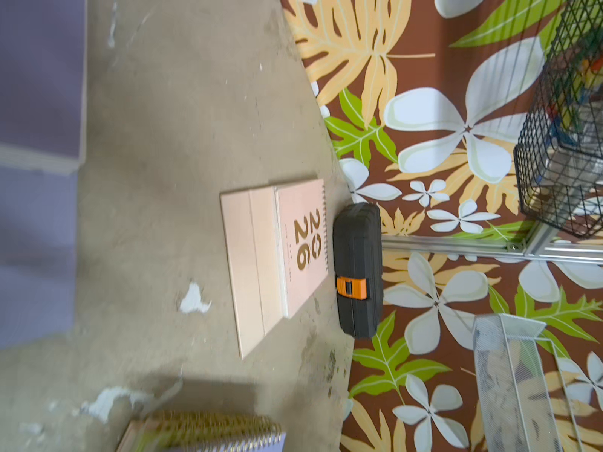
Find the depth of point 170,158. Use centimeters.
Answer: 17.6 cm
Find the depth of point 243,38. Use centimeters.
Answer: 24.2 cm
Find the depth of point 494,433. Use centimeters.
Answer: 50.5 cm
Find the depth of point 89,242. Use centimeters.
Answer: 13.4 cm
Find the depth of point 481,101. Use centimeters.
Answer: 38.7 cm
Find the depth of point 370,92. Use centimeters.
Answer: 41.6 cm
